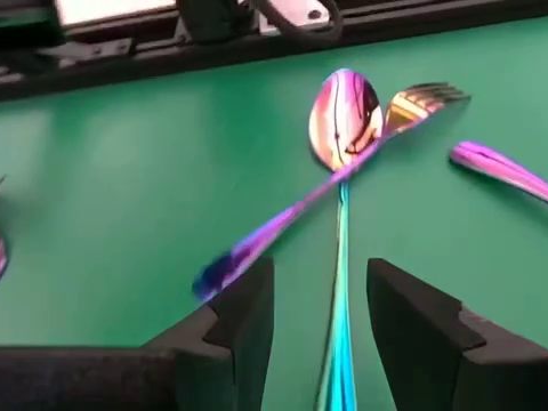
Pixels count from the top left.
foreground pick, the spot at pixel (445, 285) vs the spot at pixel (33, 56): the spot at pixel (445, 285)
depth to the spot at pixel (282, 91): 9.9 inches
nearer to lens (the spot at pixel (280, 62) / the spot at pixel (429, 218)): the spot at pixel (429, 218)
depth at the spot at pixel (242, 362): 2.4 inches
